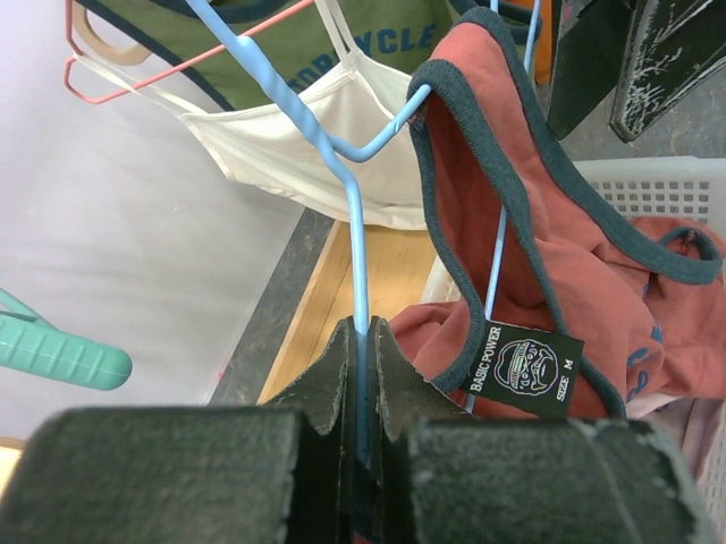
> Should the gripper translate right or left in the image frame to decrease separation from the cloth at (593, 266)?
right
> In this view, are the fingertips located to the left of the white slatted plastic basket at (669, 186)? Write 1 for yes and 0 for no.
1
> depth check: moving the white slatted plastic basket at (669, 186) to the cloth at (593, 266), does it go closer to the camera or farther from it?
closer
